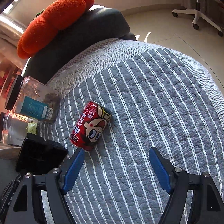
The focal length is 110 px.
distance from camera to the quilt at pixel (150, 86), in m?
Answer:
Roughly 0.201 m
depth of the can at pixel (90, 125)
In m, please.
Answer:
Roughly 0.176 m
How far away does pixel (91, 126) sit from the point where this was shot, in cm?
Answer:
Roughly 17.6 cm
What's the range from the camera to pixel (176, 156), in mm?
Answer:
Roughly 143 mm
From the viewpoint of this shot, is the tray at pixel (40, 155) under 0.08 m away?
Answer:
No
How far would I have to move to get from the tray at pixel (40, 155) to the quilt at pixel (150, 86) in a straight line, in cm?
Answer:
Roughly 27.5 cm
